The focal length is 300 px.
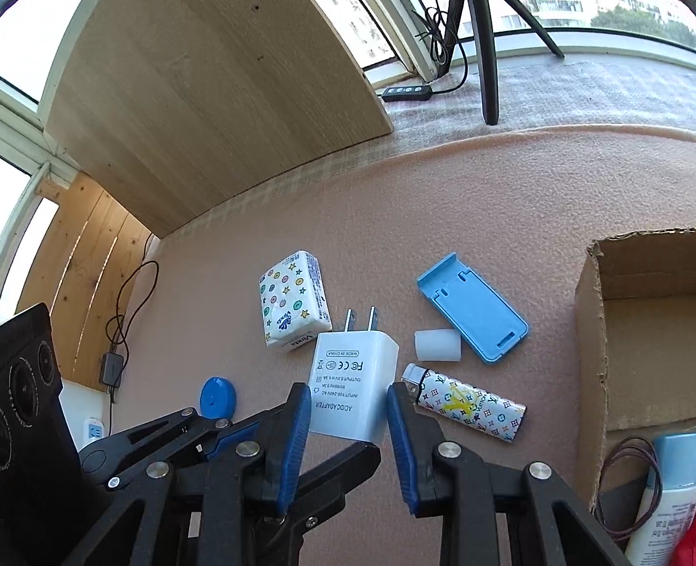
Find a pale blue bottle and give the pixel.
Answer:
[667,504]

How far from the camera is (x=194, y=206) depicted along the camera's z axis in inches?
18.93

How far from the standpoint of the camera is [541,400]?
14.1cm

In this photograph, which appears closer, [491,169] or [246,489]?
[246,489]

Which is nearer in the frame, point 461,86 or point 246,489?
point 246,489

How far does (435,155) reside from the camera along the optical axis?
262mm

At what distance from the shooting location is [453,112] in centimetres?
28.1

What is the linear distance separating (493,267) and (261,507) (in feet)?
0.633

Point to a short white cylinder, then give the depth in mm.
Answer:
(438, 344), 180 mm

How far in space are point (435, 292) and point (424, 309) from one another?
0.016m

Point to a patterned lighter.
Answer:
(465, 408)

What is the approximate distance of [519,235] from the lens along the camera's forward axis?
7.50 inches

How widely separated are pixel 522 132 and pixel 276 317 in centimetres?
27.2

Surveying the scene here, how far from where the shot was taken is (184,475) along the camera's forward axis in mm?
63

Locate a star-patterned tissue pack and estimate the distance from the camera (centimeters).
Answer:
(294,299), 23.6 centimeters

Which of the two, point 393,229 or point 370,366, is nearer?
point 370,366

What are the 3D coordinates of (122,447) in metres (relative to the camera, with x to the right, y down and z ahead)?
(-0.109, 0.075, 0.100)

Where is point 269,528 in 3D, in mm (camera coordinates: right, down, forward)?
(-24, 72, 67)

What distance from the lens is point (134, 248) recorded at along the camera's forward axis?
59.9cm

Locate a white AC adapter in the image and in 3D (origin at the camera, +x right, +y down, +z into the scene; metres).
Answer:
(354, 381), at (0.003, 0.039, 0.118)

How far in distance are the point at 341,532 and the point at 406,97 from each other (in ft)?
1.468

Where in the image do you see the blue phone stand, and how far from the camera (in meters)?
(472, 311), 0.182 meters

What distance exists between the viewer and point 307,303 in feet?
0.752
